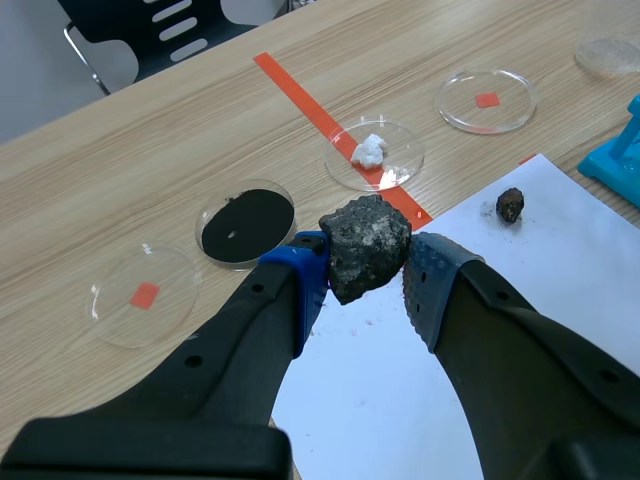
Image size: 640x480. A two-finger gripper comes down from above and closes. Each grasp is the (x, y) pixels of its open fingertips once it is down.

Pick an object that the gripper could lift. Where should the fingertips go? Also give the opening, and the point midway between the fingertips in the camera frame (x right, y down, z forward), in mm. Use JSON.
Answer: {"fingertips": [[341, 140], [409, 166]], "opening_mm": 74, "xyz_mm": [48, -89, 370]}

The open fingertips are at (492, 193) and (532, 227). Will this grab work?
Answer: Yes

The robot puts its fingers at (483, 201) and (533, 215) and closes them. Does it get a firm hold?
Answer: Yes

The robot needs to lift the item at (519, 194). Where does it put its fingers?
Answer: [[482, 201], [534, 217]]

